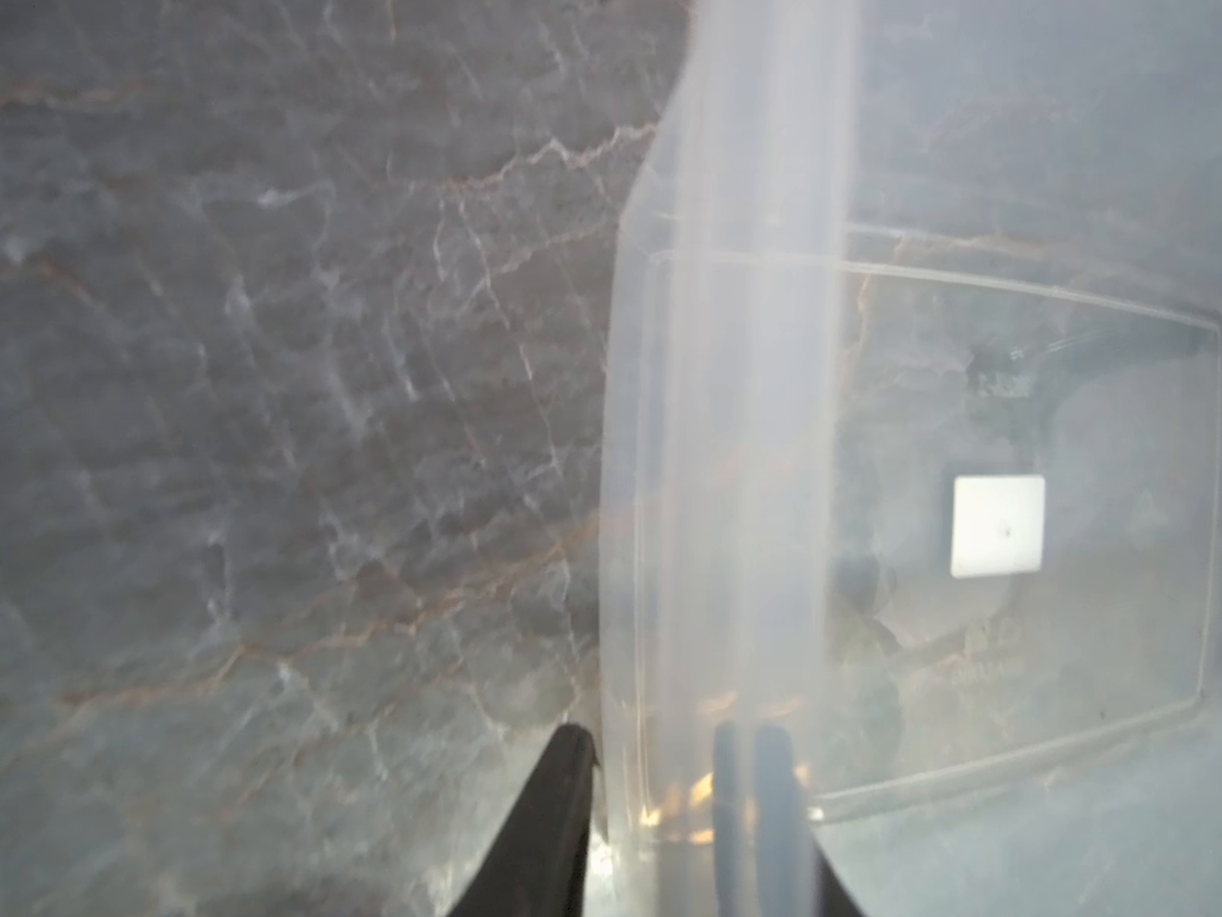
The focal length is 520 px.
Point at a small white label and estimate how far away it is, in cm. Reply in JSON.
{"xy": [1000, 503], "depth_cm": 17.5}
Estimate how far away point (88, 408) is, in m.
0.102
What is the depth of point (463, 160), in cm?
12.1
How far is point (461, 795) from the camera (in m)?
0.127
